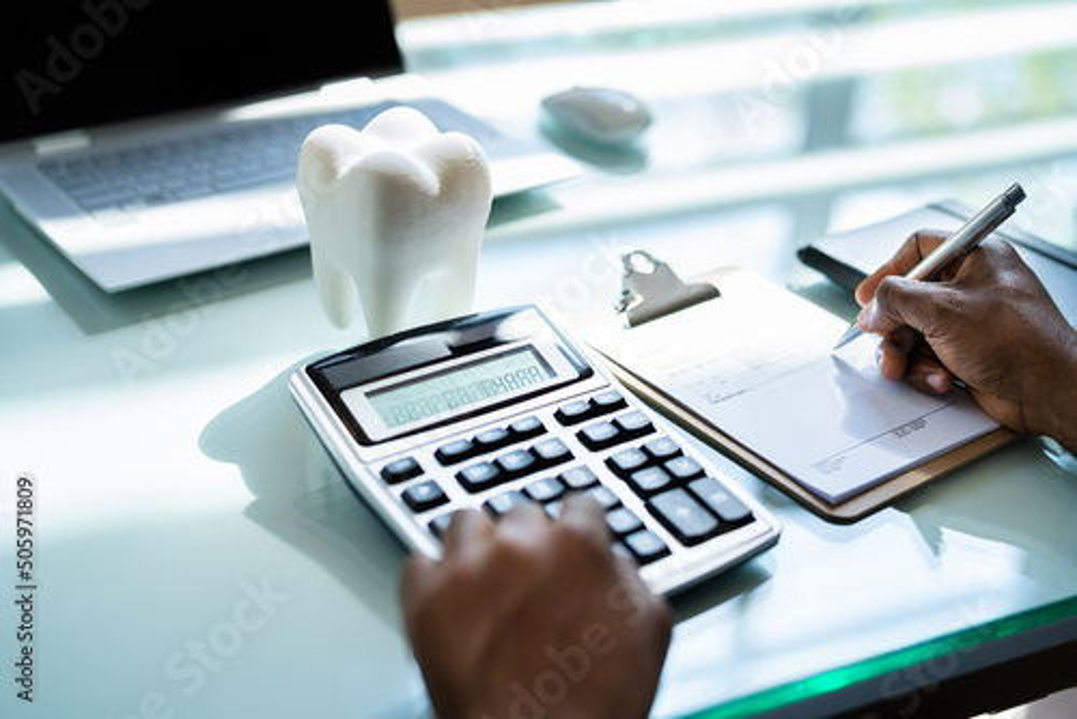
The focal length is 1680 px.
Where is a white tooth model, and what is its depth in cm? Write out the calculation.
Pixel: (393, 218)
Edges: (388, 110), (397, 330)
Size in the image = sqrt((397 - 388)**2 + (330 - 110)**2) = 220 px
Actual size ~ 9.6 cm
Depth = focal length * actual size / size in the image = 1680 * 9.6 / 220 = 73.3 cm
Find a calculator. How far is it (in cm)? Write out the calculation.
Pixel: (524, 444)
Edges: (296, 371), (778, 530)
Size in the image = sqrt((778 - 296)**2 + (530 - 371)**2) = 508 px
Actual size ~ 20.9 cm
Depth = focal length * actual size / size in the image = 1680 * 20.9 / 508 = 69.1 cm
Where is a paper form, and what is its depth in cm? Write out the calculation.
Pixel: (791, 388)
Edges: (589, 328), (981, 435)
Size in the image = sqrt((981 - 589)**2 + (435 - 328)**2) = 406 px
Actual size ~ 18.3 cm
Depth = focal length * actual size / size in the image = 1680 * 18.3 / 406 = 75.7 cm
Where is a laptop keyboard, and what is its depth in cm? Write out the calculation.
Pixel: (229, 160)
Edges: (61, 186), (522, 143)
Size in the image = sqrt((522 - 61)**2 + (186 - 143)**2) = 463 px
Actual size ~ 26.2 cm
Depth = focal length * actual size / size in the image = 1680 * 26.2 / 463 = 95.1 cm
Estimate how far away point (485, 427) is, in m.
0.699
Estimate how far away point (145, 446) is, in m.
0.736
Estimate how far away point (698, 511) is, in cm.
66.0
